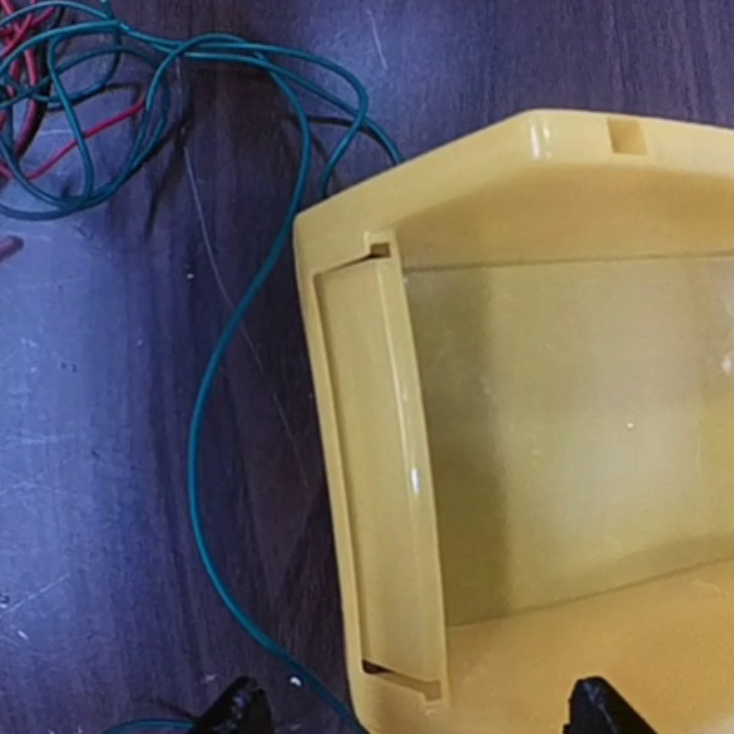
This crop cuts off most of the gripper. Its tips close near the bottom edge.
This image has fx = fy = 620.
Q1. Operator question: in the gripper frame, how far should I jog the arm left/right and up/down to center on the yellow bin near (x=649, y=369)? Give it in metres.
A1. Right 0.069 m, up 0.021 m.

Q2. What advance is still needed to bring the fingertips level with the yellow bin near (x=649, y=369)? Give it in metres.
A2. 0.099 m.

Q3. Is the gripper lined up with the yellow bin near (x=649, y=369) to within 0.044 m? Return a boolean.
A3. False

